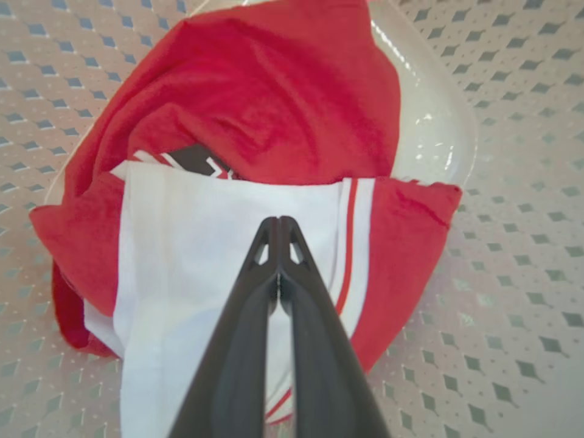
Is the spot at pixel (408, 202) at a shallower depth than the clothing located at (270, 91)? Yep.
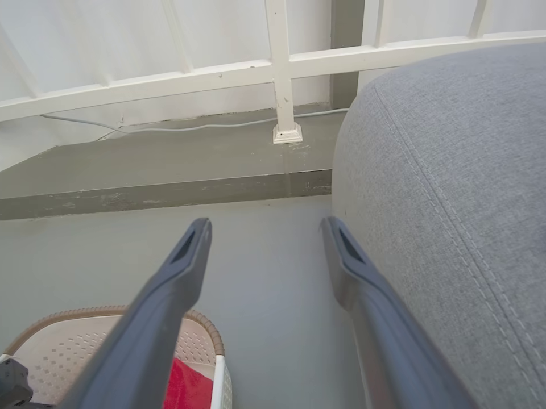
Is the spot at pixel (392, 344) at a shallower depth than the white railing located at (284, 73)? Yep.
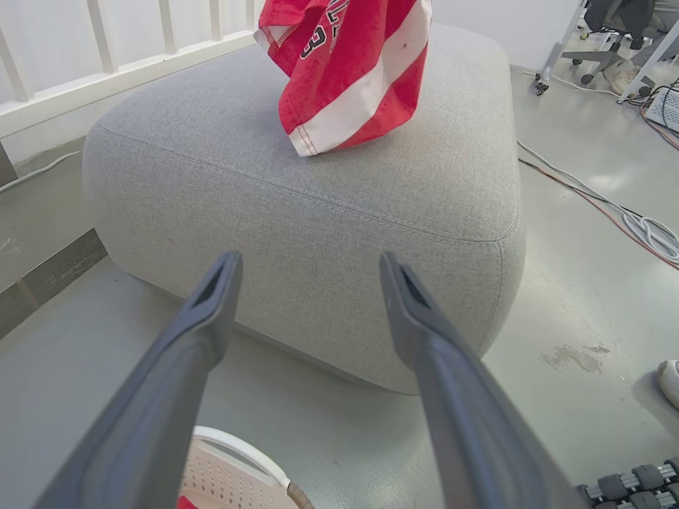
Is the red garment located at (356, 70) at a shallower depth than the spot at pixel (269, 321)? Yep.
